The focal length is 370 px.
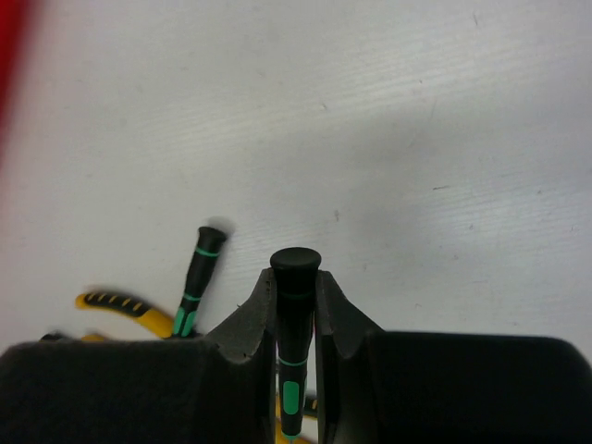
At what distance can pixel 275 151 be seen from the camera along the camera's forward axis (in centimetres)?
22.1

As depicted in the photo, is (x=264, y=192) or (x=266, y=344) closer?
(x=266, y=344)

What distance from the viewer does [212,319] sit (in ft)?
0.87

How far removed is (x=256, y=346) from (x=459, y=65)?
0.18m

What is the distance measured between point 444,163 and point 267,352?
16.3 centimetres

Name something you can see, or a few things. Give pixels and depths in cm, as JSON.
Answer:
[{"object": "handle", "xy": [294, 319], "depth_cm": 14.5}]

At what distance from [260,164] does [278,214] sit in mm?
33

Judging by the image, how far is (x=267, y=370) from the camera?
0.08 metres

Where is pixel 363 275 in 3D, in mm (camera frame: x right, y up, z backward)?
(40, -32, -232)

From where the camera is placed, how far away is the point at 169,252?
0.26m

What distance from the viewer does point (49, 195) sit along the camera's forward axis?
0.26 m

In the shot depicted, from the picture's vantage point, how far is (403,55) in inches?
7.59

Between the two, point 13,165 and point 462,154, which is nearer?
point 462,154

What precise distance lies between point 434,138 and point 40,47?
0.831 feet

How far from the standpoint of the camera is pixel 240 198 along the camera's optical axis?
234 millimetres

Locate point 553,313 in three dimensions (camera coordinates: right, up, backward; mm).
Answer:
(151, -53, -215)

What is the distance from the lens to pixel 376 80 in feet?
0.65

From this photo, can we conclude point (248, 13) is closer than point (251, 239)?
Yes
